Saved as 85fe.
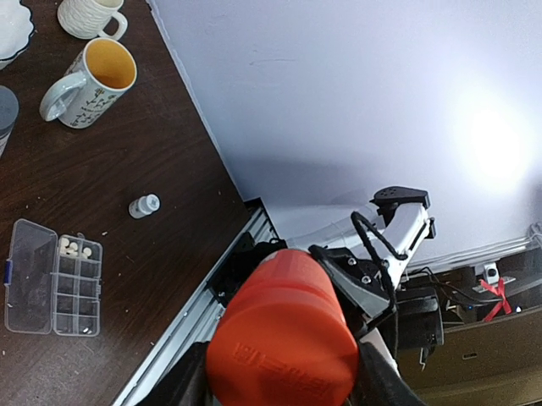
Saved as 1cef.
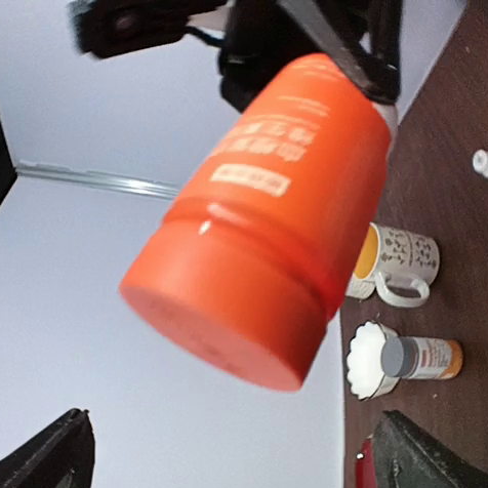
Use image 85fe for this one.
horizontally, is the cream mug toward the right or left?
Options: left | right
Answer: left
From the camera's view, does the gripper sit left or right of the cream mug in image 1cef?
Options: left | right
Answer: left
